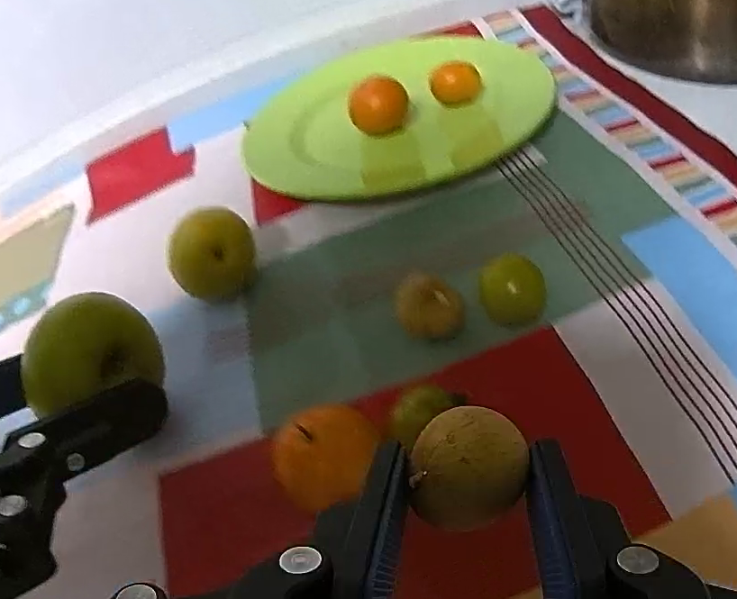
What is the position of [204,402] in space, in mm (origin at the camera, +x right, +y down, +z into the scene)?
(-79, 48, 253)

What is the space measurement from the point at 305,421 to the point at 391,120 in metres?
0.228

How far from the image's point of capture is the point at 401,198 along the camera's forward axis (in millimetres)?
318

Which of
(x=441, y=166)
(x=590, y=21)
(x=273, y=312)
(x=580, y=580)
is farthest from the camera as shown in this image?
(x=590, y=21)

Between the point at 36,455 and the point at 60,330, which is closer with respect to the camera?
the point at 36,455

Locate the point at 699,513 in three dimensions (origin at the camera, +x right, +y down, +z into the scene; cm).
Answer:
(11.1, 7.5, 15.5)

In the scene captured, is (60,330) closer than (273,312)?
Yes

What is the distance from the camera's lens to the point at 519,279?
0.223 meters

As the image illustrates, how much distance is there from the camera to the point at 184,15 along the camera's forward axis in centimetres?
41.5

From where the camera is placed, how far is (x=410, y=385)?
22.8 centimetres

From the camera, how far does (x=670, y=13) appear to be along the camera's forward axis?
0.309m

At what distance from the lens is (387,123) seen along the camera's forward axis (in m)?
0.352

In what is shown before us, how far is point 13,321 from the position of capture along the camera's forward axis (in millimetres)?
357

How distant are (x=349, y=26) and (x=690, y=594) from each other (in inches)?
18.99

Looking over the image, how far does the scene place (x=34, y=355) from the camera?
0.146 meters

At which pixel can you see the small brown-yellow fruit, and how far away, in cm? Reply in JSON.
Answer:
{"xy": [469, 466], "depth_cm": 10.4}

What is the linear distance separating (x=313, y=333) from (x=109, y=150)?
324 millimetres

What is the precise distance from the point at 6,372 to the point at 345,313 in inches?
6.21
